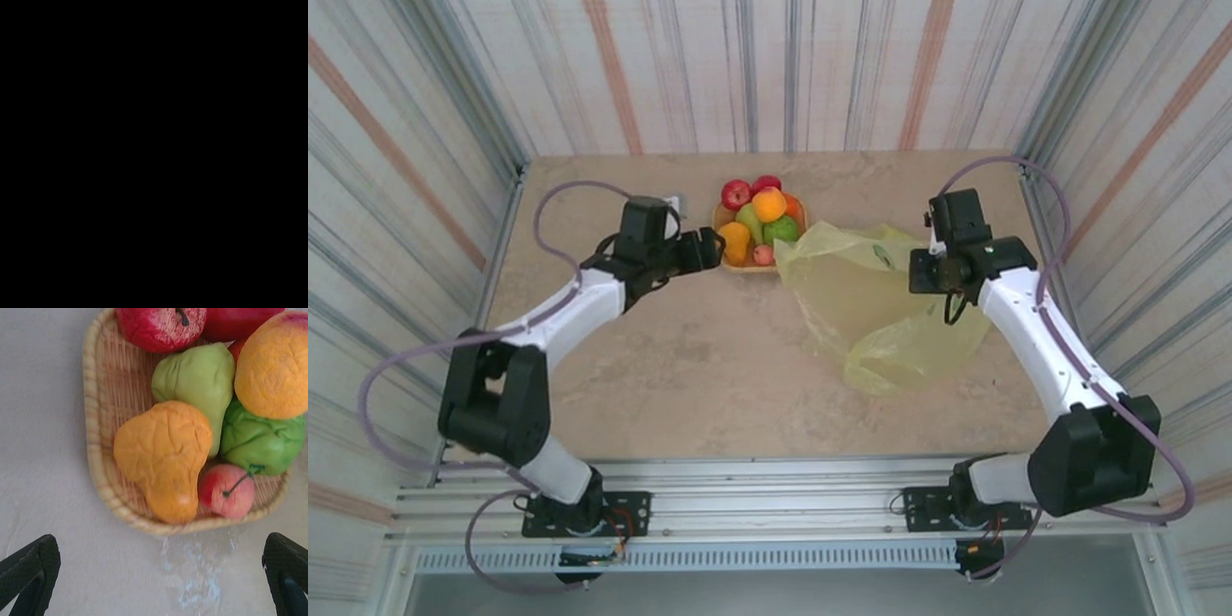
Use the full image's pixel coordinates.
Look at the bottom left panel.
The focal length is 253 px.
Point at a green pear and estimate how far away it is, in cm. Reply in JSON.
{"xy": [198, 376], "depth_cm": 17.5}
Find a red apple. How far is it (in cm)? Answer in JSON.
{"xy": [159, 325], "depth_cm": 17.0}
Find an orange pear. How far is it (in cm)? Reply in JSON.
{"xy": [163, 457], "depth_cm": 14.6}
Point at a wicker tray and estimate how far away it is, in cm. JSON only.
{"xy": [97, 475], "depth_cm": 17.3}
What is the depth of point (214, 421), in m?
0.20
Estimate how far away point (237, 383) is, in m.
0.17
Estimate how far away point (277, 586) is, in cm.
8.3
